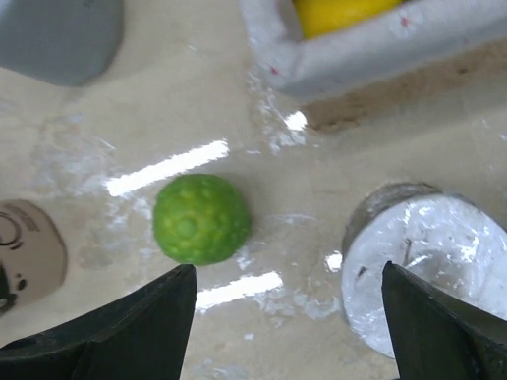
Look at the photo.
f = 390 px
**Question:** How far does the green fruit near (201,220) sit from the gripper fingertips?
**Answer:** 13.8 cm

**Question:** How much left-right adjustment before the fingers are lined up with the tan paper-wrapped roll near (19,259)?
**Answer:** Left by 22.7 cm

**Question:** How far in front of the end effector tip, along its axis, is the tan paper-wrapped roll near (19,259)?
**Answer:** 10.1 cm

